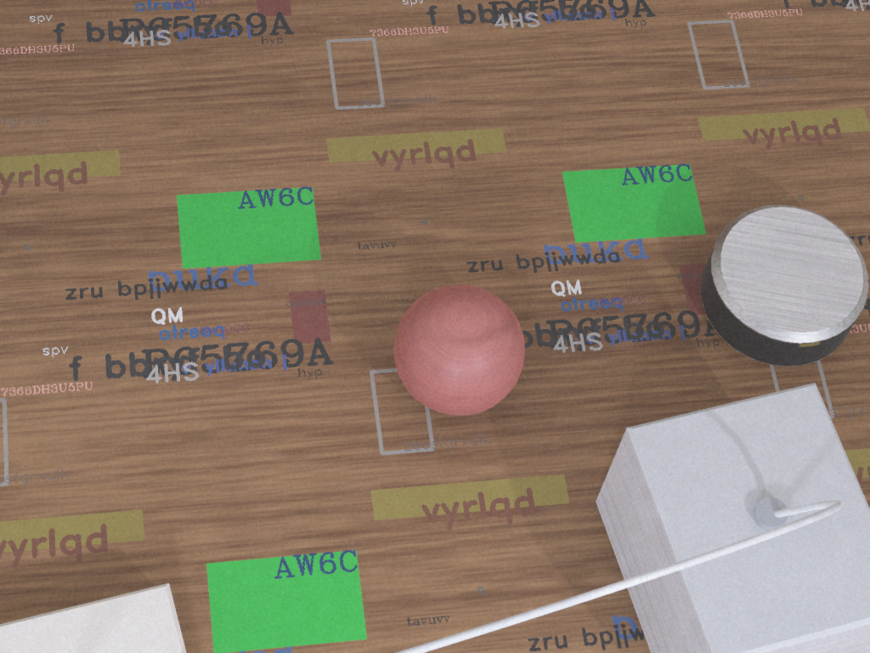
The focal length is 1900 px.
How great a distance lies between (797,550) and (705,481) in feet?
0.170

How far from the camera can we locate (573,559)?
95.4 cm

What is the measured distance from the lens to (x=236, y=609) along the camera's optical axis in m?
0.925

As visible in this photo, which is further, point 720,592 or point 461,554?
point 461,554

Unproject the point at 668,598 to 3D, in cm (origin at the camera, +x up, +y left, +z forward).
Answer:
(-12.7, -10.9, 88.7)

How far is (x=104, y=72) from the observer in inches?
42.08

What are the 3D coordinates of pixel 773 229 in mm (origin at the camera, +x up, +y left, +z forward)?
(52, -181, 1019)

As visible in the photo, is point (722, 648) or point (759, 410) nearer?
point (722, 648)

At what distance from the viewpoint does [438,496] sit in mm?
964

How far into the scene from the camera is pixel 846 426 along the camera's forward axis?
100.5cm

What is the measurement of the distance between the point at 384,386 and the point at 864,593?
0.889 ft

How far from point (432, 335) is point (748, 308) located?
0.175 metres

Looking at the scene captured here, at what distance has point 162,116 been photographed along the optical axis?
3.473 feet

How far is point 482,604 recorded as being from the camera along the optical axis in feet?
3.078

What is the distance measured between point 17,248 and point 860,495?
454mm

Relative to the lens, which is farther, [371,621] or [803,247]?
[803,247]

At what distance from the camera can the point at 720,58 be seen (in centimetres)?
111.5
